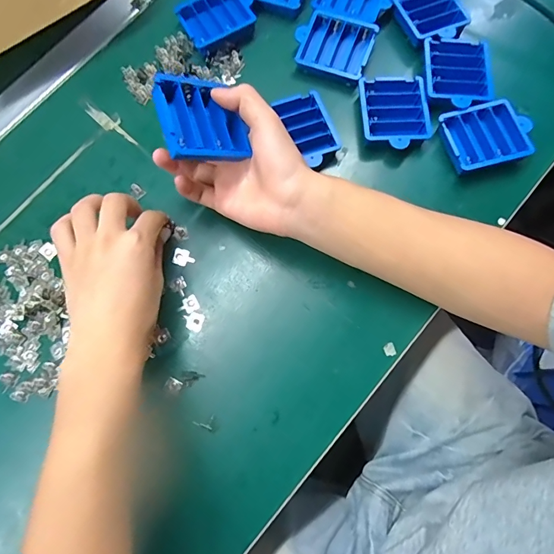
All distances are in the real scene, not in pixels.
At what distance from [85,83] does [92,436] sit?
1.177ft

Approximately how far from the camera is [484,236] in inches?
12.42

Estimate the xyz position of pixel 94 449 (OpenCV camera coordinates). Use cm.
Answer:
(-12.5, 11.8, 27.1)

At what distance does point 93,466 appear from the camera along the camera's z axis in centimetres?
26.6

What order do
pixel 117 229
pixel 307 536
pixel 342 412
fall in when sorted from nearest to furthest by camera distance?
pixel 117 229 → pixel 342 412 → pixel 307 536

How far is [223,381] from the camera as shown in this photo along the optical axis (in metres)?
0.35

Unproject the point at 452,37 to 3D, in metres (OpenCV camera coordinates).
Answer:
(0.179, -0.245, 0.405)

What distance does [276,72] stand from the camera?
43.0 centimetres

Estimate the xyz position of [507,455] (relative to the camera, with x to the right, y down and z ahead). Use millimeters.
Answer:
(244, 189, 420)

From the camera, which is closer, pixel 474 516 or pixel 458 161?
pixel 474 516

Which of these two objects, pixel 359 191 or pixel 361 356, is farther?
pixel 361 356

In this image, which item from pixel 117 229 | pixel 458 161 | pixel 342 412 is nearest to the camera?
pixel 117 229

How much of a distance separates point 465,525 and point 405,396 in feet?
0.51

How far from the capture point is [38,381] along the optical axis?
1.153 feet

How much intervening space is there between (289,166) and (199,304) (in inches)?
5.95

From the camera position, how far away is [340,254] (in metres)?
0.33

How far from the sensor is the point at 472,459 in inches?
17.25

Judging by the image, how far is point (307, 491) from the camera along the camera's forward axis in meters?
0.50

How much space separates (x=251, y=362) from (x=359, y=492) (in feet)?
0.91

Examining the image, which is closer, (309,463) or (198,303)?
(309,463)

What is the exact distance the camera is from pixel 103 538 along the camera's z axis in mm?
252

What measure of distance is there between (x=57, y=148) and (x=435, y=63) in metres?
0.41

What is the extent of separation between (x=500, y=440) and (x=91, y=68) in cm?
60.1
